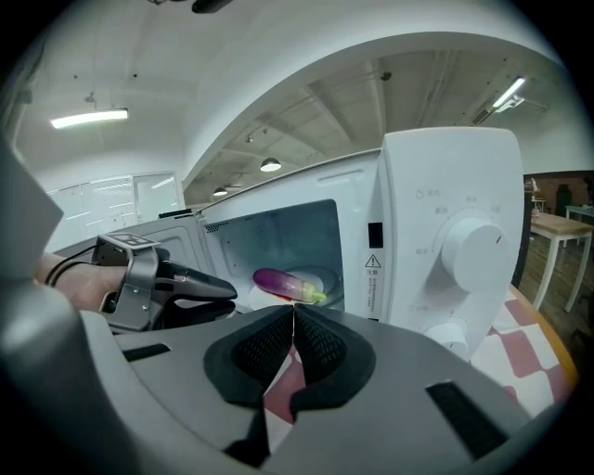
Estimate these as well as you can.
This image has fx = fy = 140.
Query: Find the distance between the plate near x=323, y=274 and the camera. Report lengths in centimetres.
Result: 35.0 centimetres.
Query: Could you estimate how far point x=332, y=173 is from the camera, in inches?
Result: 4.7 inches.
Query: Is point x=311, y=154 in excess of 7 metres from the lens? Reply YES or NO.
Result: NO.
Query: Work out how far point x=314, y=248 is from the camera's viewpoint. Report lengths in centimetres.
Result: 43.8 centimetres.
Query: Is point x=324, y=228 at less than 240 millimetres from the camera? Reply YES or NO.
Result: NO.
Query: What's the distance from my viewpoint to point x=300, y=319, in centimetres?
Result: 9.3 centimetres.
